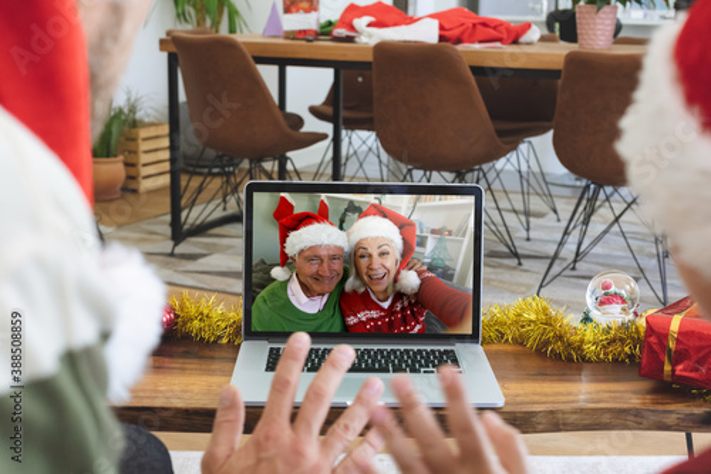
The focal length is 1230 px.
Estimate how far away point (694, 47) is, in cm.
104.8
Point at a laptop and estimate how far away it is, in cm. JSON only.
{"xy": [434, 249], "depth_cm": 185.2}
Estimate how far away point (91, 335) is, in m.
0.956
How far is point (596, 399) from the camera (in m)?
1.651
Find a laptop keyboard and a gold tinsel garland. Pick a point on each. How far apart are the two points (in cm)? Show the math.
Laptop keyboard: at (377, 359), depth: about 176.8 cm
Gold tinsel garland: at (495, 330), depth: about 187.8 cm
Gap in the image plane: about 18.5 cm
Depth gap = 187.8 - 176.8 = 11.0 cm
Straight-line distance = sqrt(gap in the image plane^2 + depth gap^2) = sqrt(18.5^2 + 11.0^2) = 21.5 cm
